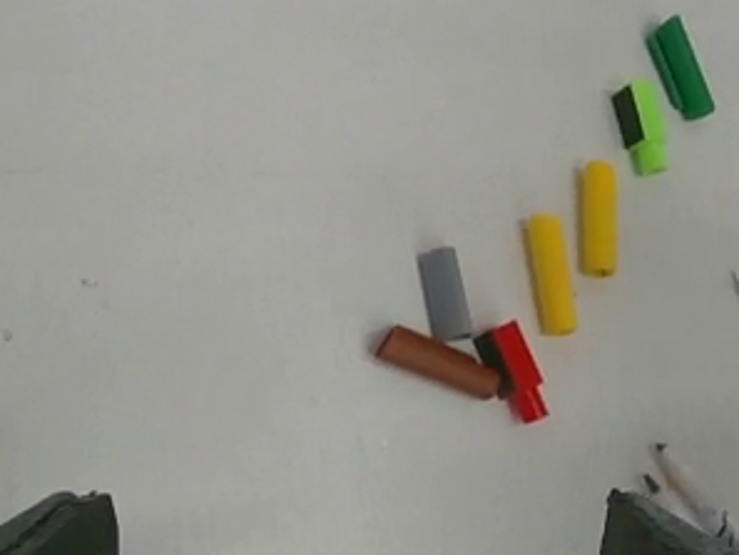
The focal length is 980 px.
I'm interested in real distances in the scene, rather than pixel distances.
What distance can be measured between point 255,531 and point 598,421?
0.432 ft

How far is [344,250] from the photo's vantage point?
321mm

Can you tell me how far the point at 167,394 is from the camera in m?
0.281

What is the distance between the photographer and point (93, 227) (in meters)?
0.288

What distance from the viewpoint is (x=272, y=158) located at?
32.1 centimetres

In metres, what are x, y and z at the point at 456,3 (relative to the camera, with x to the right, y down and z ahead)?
(0.032, -0.099, 0.374)

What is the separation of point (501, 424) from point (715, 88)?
0.187m

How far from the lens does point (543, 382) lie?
33.6cm

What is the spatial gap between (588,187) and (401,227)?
0.251ft

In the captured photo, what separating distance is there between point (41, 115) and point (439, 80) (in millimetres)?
140

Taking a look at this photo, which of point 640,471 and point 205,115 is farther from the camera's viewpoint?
point 640,471

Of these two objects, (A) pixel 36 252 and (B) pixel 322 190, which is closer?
(A) pixel 36 252

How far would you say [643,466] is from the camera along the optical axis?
0.342 meters

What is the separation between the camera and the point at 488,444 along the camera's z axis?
1.048 feet

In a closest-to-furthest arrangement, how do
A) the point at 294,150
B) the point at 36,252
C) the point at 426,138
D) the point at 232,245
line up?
1. the point at 36,252
2. the point at 232,245
3. the point at 294,150
4. the point at 426,138

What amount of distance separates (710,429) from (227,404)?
7.28 inches

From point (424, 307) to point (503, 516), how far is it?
0.074m

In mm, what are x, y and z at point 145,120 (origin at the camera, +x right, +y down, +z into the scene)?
(-69, -47, 307)

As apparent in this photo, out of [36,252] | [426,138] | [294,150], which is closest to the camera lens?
[36,252]

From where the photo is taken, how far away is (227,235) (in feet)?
1.001

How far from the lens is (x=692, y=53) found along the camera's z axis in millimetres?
404

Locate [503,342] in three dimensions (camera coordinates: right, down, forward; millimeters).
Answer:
(44, 22, 320)

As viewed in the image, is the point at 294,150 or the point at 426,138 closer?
the point at 294,150
